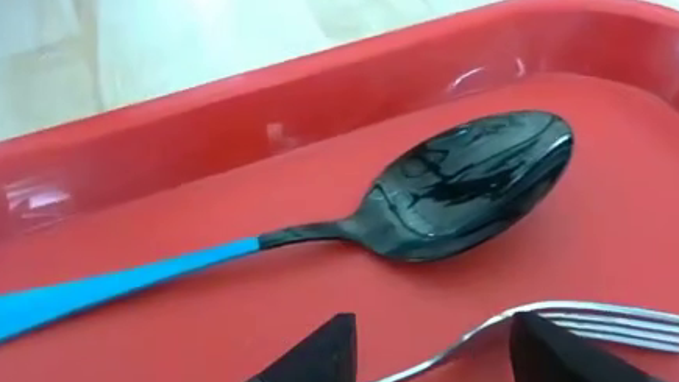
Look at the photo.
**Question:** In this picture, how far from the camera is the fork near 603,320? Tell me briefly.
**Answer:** Looks like 13.3 centimeters.

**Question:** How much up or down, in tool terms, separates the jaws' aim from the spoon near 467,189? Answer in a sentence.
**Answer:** The spoon near 467,189 is 2.1 centimeters up.

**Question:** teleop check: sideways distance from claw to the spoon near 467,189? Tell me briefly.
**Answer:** Roughly 1.3 centimeters to the right.

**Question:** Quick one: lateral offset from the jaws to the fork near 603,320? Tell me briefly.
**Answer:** Around 4.7 centimeters to the right.

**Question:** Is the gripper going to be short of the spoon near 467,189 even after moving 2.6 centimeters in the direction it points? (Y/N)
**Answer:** Y

